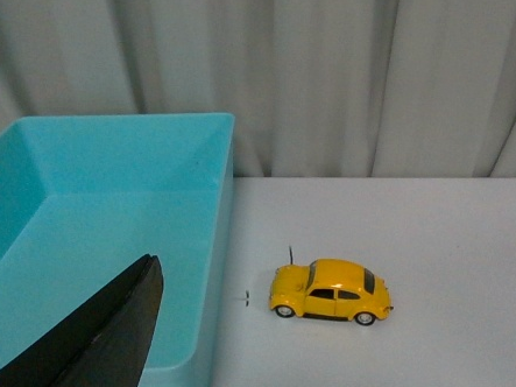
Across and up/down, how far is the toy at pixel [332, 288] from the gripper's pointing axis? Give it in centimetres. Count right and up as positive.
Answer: [1.9, -21.7]
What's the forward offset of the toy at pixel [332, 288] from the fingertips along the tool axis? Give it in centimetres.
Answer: 20.6
